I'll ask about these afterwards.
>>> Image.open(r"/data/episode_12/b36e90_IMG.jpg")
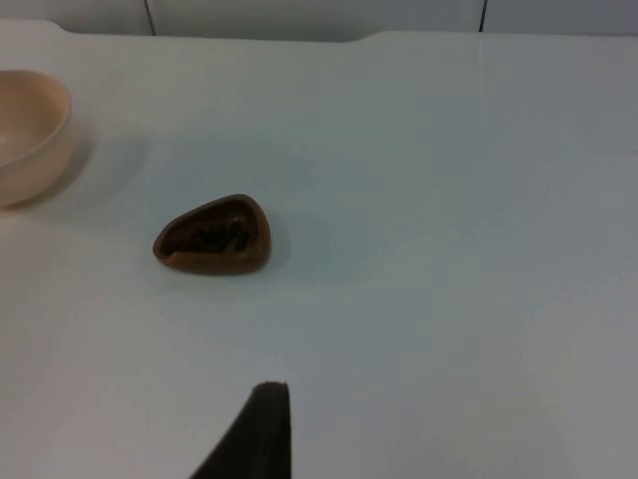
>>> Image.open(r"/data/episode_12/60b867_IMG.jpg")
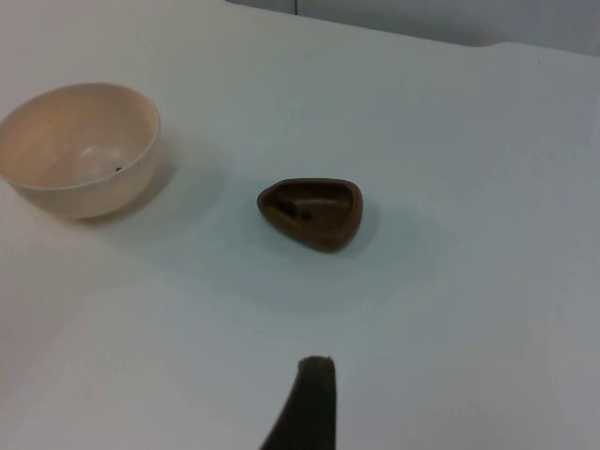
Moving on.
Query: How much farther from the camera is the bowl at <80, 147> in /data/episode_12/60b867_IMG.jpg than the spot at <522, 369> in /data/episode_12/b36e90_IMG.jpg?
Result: 13.8cm
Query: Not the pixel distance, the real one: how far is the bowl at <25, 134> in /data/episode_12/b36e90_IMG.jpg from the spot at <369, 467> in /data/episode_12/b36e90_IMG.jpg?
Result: approximately 46.1cm
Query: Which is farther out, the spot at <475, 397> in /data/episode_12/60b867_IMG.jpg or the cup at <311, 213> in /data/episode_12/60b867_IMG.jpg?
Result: the cup at <311, 213> in /data/episode_12/60b867_IMG.jpg
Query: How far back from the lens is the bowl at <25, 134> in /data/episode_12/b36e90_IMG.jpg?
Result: approximately 61.0cm
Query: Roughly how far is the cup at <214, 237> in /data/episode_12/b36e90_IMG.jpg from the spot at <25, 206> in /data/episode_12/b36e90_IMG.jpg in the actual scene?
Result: approximately 18.6cm
